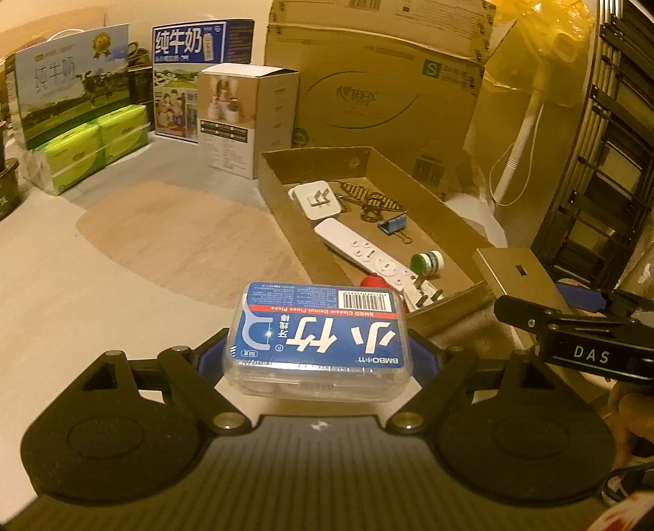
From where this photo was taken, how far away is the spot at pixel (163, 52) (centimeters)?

48.4 cm, roughly.

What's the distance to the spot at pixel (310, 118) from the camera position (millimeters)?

538 mm from the camera.

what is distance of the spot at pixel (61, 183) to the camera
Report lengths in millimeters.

Approximately 399 mm.

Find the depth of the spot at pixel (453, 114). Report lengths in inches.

Close to 17.2 in.

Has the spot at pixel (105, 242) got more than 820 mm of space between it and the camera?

no

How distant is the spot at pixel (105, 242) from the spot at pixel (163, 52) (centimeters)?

44.8 cm

